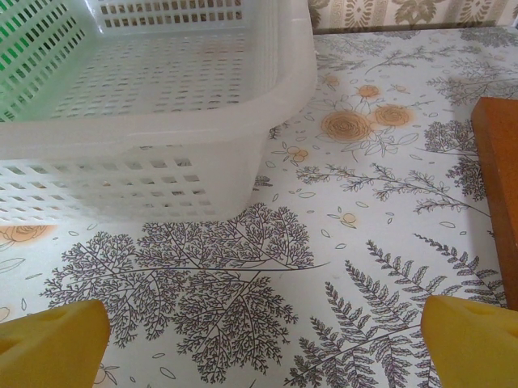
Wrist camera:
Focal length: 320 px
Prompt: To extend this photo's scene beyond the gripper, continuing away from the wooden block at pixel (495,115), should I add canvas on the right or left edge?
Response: left

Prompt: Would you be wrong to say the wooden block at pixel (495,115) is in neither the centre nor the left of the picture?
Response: no

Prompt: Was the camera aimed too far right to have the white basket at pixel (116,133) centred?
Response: yes

